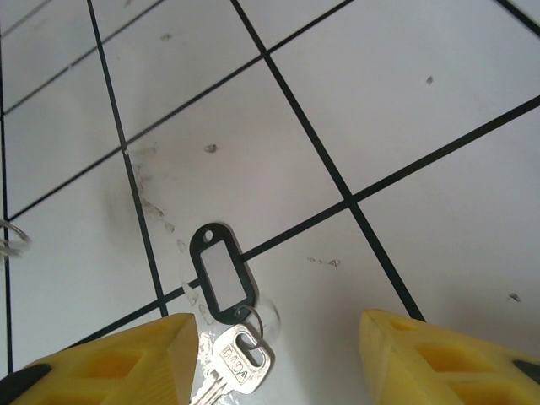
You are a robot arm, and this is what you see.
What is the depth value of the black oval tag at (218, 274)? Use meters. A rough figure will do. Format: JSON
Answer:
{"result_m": 0.15}
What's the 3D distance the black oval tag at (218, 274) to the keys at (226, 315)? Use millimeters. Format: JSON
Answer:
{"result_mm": 19}
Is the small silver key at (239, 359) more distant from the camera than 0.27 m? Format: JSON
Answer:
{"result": false}
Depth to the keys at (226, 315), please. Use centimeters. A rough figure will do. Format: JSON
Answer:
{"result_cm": 14}
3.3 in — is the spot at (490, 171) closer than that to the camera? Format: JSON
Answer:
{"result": false}
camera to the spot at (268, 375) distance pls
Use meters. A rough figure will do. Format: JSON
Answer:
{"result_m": 0.13}
